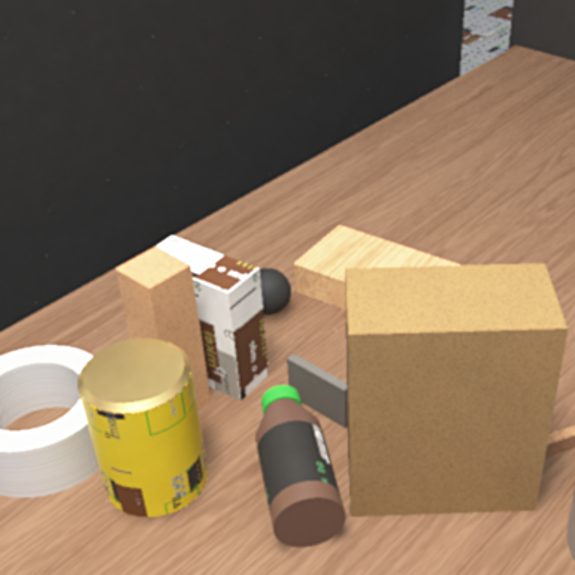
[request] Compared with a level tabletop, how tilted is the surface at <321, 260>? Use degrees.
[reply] 0
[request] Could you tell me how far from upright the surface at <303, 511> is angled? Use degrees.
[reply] 0
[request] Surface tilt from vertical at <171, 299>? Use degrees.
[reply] 0
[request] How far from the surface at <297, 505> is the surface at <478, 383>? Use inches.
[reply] 5.6
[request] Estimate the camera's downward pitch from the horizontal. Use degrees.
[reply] 36
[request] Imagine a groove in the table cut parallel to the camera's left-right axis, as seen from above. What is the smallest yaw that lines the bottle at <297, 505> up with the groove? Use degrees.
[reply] 81
